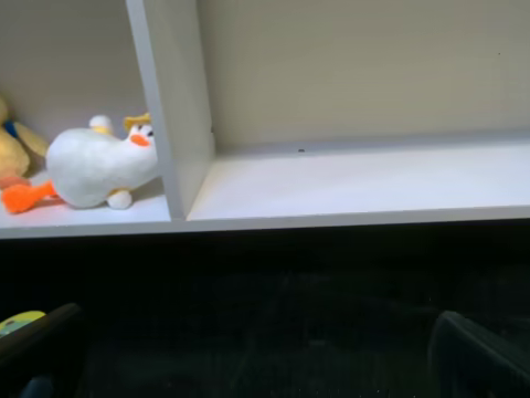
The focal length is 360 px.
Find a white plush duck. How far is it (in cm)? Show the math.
Location: (101, 166)
Edges: (78, 128), (81, 206)
Size in the image = √((81 − 78)² + (206 − 128)²) = 78 px
Real size ≈ 7.4 cm
Depth = focal length × real size / size in the image = 360 × 7.4 / 78 = 34.2 cm
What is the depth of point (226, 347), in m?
0.301
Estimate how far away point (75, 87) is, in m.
0.437
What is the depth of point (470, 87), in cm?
43.0
